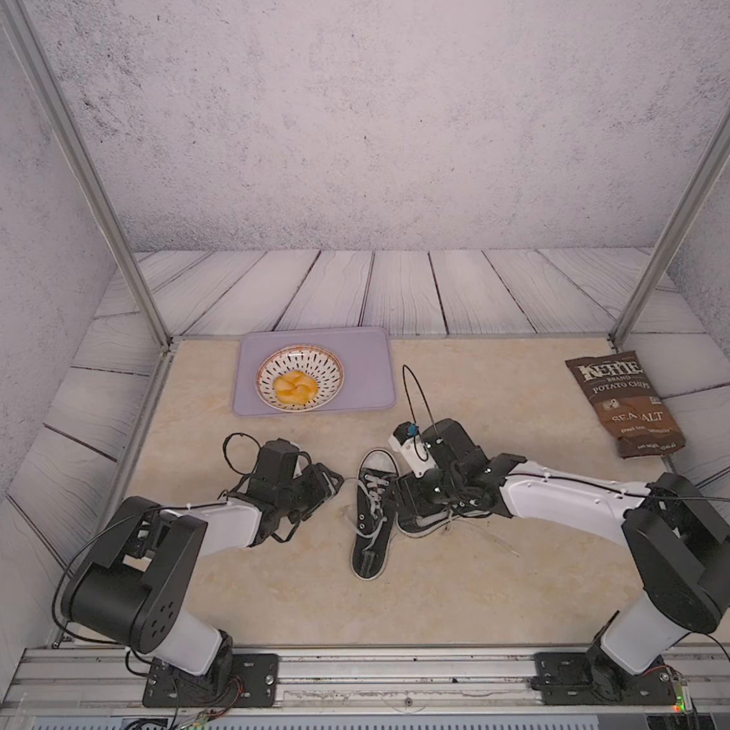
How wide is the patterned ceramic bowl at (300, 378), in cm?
18.7
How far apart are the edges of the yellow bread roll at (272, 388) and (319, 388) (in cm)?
10.5
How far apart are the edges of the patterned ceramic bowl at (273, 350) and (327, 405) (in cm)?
19.9
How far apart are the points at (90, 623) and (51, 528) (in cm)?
47.9
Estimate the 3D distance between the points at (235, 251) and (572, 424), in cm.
84.0
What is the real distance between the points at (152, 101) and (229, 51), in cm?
16.6
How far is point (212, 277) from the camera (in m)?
1.13
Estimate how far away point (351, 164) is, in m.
0.93
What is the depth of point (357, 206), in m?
1.00
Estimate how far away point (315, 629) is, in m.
0.80
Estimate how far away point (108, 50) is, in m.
0.79
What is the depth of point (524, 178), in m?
0.95
